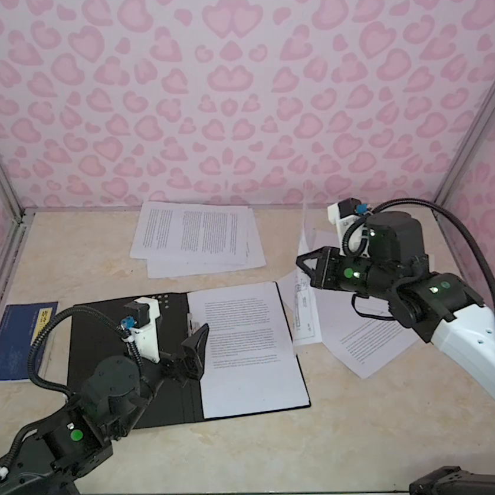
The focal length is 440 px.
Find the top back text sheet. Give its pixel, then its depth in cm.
(163, 232), 118.0 cm
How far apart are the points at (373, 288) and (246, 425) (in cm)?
40.2
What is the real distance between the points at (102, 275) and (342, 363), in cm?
59.5
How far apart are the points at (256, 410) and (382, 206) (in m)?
0.459
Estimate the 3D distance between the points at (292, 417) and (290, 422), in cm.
1.1
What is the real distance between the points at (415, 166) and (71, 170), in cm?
91.3
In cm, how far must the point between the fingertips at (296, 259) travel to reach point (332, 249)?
11.2
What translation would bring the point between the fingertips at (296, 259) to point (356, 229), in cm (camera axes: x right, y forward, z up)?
6.5, -11.7, 5.0
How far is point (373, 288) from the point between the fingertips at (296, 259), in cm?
16.9
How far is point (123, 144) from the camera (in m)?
1.118
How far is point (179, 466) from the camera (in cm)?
81.4
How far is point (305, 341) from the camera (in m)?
0.740
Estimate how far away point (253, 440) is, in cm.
84.3
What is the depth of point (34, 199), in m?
1.254
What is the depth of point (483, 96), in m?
1.015
